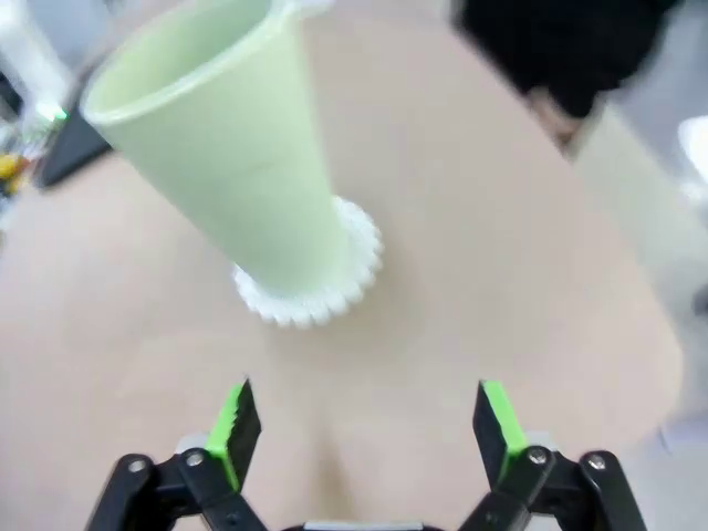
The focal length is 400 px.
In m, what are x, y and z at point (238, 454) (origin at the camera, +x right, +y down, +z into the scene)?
(-0.034, 0.051, 0.105)

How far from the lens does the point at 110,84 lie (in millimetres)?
136

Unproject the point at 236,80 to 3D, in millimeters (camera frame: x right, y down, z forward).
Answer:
(-37, -62, 111)

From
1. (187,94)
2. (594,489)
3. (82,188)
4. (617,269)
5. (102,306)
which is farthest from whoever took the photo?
(82,188)

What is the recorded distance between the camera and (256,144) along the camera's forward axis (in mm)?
136

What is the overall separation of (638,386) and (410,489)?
13.9cm

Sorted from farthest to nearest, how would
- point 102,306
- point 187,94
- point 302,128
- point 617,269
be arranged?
point 102,306
point 617,269
point 302,128
point 187,94

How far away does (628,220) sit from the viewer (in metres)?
1.17

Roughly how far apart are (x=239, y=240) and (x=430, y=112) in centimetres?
20.5

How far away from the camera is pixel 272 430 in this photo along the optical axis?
0.21 metres

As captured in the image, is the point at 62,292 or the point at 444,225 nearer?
the point at 444,225

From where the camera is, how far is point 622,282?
0.683 ft

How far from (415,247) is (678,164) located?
167.3 cm

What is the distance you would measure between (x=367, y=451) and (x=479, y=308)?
10.1 cm

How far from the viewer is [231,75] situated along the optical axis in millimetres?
109

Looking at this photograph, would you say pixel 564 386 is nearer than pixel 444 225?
Yes

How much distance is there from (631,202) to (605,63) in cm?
104.8

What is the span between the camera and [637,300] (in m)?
0.20

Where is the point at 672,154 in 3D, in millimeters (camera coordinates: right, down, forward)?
(1319, -516, 1243)

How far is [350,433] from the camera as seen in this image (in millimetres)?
205

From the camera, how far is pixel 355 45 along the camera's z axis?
0.38 meters

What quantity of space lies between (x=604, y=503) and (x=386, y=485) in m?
0.14

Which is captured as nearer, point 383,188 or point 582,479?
point 582,479
